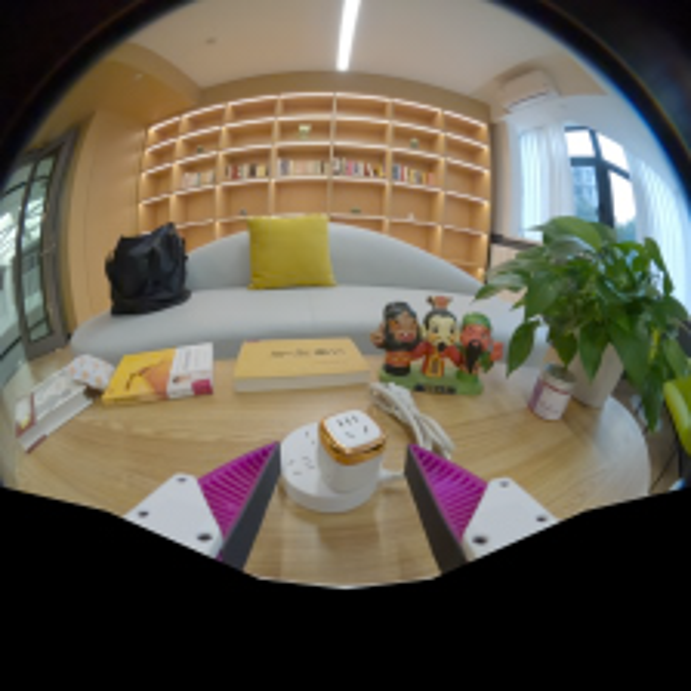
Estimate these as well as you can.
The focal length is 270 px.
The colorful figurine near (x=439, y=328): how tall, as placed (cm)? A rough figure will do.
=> 12 cm
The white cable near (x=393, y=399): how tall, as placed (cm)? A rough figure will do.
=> 4 cm
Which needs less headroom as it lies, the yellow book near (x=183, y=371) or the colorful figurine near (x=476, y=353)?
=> The yellow book
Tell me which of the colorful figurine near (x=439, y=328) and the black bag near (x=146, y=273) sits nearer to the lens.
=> The colorful figurine
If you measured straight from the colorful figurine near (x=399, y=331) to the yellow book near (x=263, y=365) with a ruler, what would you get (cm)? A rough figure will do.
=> 21 cm
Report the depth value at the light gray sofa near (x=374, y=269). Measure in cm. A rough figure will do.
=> 131 cm
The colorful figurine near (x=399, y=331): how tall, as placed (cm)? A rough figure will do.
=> 11 cm
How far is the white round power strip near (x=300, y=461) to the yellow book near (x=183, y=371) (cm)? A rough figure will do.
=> 26 cm
